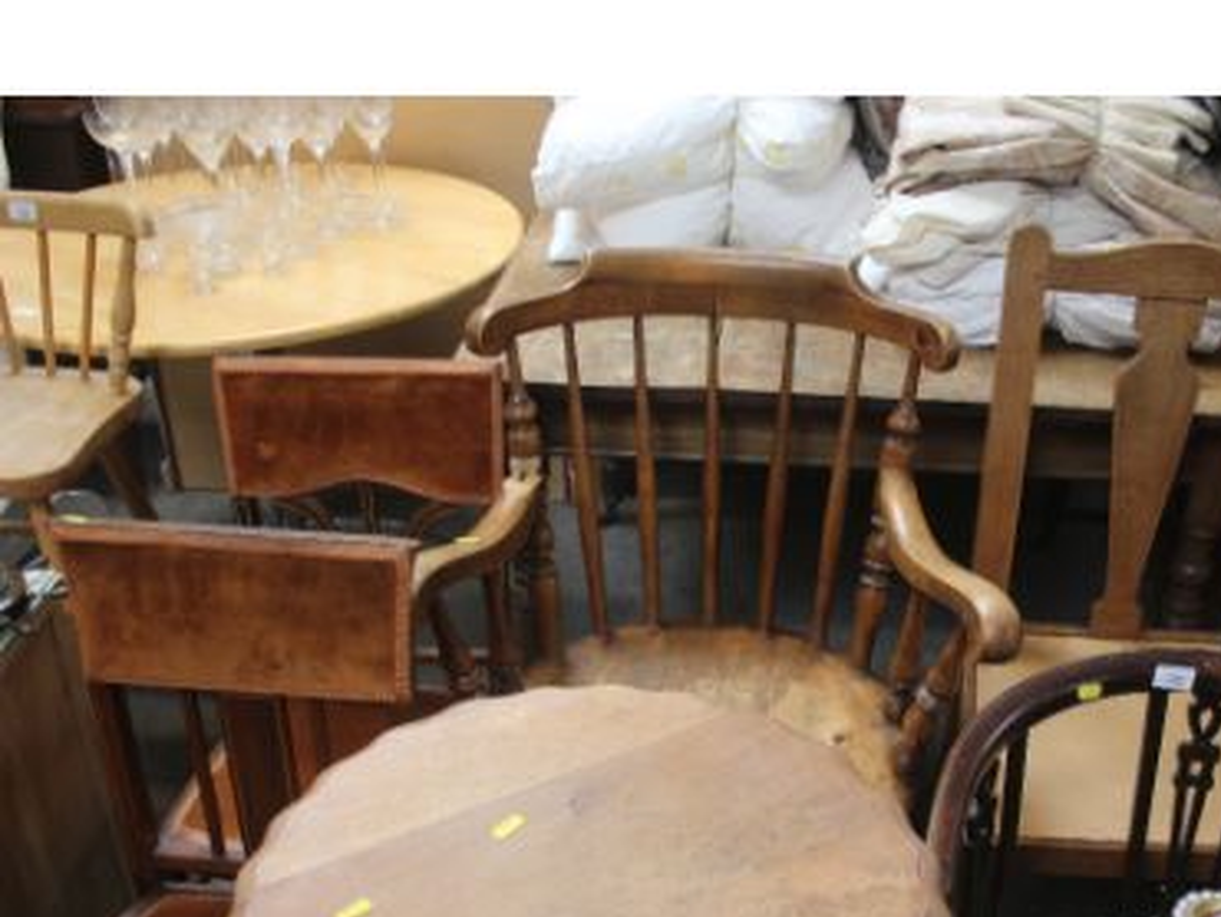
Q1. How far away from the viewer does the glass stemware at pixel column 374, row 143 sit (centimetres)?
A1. Approximately 307.3 cm.

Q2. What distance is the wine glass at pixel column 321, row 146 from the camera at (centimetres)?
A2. Approximately 298.8 cm.

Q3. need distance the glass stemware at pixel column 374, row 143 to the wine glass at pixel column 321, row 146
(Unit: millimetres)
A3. Approximately 106 mm.

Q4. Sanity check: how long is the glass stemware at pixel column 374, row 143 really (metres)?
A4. Approximately 0.188 m.

